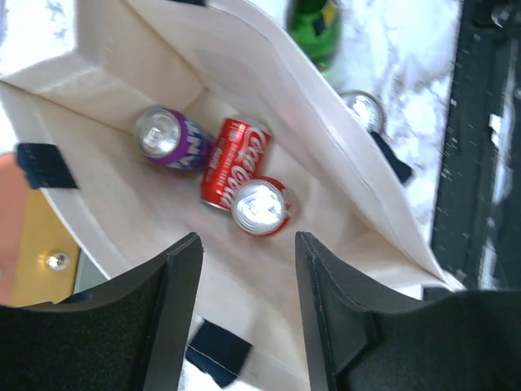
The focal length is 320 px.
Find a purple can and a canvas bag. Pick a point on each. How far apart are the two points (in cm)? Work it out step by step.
Purple can: pixel (171, 140), depth ≈ 34.6 cm
Canvas bag: pixel (214, 61), depth ≈ 33.1 cm
Gap across the image ≈ 9.3 cm
Depth gap = 34.6 - 33.1 = 1.5 cm
Straight-line distance = sqrt(gap across the image^2 + depth gap^2) = sqrt(9.3^2 + 1.5^2) = 9.4 cm
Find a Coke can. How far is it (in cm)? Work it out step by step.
Location: (245, 138)
Edge pixels: (217, 207), (251, 120)
Size in the image = sqrt((251 - 217)^2 + (207 - 120)^2) = 93 px
Actual size ≈ 11.3 cm
Distance = focal length * actual size / size in the image = 320 * 11.3 / 93 = 38.9 cm
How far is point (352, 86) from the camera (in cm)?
42.5
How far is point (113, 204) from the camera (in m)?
0.273
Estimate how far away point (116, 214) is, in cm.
26.9
